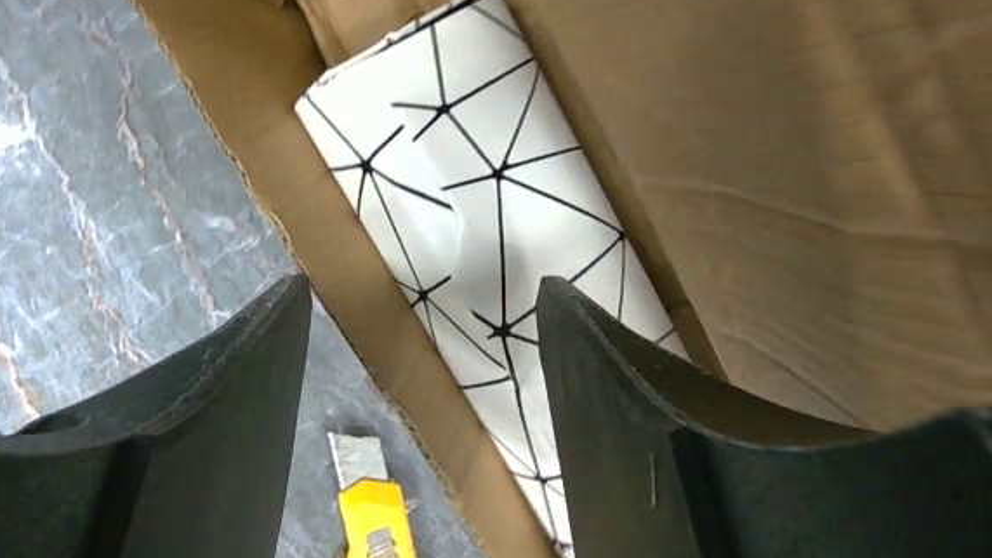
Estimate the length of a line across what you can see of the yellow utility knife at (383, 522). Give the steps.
True span ≈ 2.2 cm
Endpoints: (347, 531), (408, 517)
Apparent span = √((408 - 347)² + (531 - 517)²) = 63 px
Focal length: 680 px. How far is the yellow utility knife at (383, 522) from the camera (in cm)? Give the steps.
Distance = focal length × true span / apparent span = 680 × 2.2 / 63 = 23.7 cm
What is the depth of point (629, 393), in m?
0.086
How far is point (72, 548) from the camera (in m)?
0.055
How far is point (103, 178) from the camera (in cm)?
22.4
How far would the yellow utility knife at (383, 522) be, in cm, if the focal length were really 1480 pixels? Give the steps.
Distance = focal length × true span / apparent span = 1480 × 2.2 / 63 = 51.7 cm
